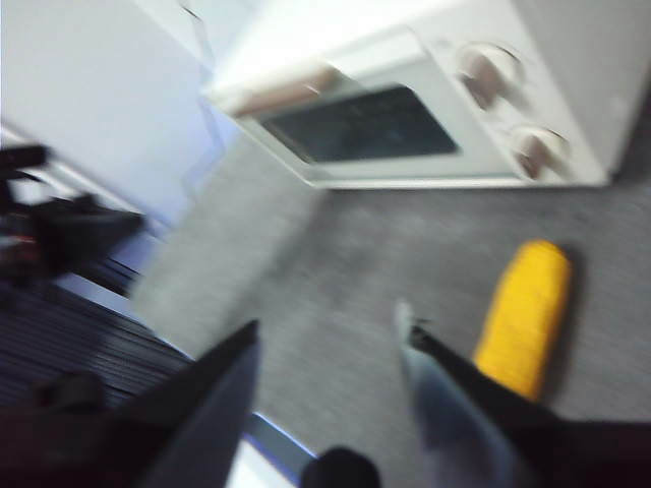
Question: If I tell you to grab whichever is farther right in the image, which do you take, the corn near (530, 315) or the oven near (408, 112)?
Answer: the corn

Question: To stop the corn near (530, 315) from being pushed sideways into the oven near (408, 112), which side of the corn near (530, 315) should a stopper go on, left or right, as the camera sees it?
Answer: left

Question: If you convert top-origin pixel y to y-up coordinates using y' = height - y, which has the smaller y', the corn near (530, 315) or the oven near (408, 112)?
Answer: the corn

